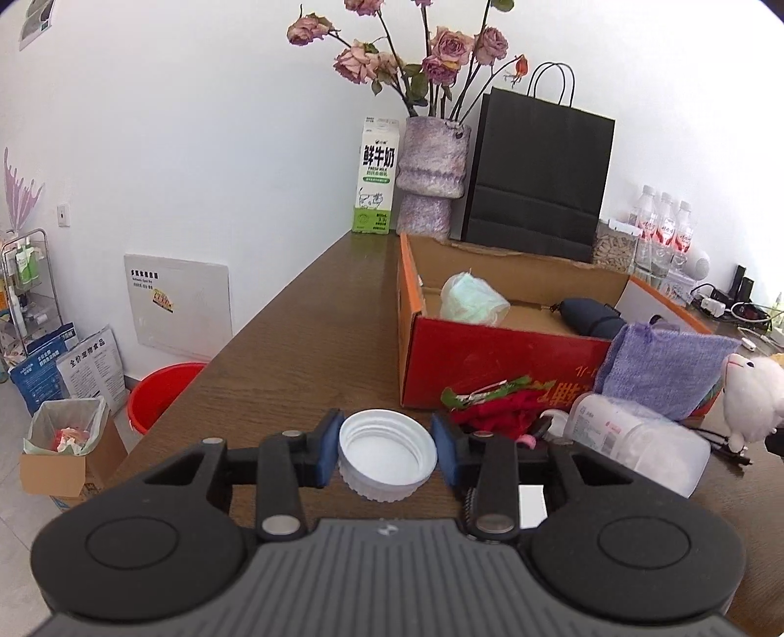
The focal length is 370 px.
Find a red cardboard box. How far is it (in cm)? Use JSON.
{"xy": [490, 362], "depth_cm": 23.0}
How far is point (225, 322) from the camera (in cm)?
97.0
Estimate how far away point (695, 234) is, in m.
0.658
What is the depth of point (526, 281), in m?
0.438
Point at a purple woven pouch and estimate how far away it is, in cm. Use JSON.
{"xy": [661, 372], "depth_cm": 21.0}
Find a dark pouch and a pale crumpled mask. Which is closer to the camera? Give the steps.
Dark pouch: pixel (591, 316), depth ≈ 37.6 cm
Pale crumpled mask: pixel (470, 300), depth ≈ 31.8 cm
Depths: 31.8 < 37.6
Closer: pale crumpled mask
